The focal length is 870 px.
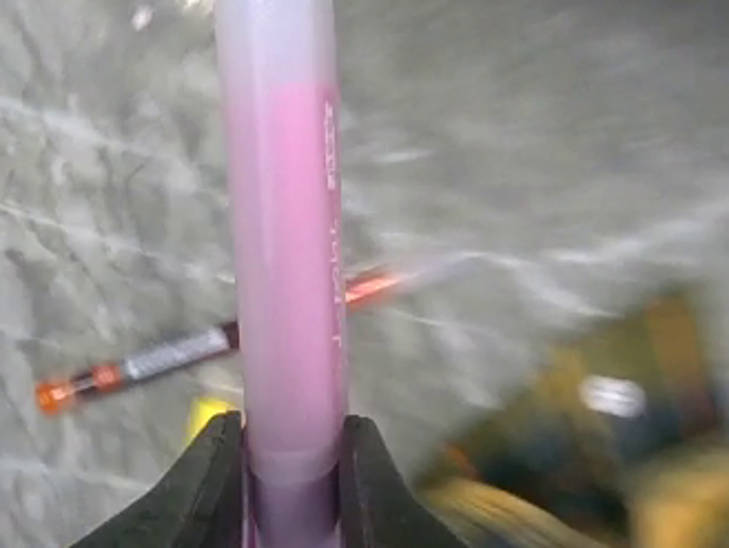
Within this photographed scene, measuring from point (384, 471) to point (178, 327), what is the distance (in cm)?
16.8

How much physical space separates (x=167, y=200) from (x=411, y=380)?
0.10m

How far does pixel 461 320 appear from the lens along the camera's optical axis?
29.6 cm

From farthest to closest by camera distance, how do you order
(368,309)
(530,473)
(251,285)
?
(530,473) → (368,309) → (251,285)

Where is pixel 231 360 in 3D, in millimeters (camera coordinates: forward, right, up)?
(277, -43, -28)

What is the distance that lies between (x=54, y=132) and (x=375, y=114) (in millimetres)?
97

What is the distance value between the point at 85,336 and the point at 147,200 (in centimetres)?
4.6

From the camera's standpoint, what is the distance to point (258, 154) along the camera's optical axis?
11.9 centimetres

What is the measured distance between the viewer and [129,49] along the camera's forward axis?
252 millimetres

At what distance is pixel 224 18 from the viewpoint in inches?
4.64

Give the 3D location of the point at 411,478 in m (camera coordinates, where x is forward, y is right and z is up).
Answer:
(0.302, 0.016, -0.071)

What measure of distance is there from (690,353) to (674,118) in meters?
0.08

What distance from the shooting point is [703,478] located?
31.6 cm

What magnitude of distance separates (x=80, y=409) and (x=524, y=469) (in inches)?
5.99

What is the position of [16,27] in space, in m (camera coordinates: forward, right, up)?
(0.242, -0.097, 0.068)

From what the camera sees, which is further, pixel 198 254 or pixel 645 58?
pixel 645 58

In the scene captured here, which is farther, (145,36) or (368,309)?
(368,309)

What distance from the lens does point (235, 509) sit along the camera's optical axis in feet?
0.35

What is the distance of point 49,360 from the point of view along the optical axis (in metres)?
0.26

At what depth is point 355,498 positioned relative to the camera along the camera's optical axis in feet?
0.34

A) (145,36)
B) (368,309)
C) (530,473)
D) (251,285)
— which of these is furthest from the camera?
(530,473)

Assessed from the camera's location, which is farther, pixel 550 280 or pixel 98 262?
pixel 550 280

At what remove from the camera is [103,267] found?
0.853ft
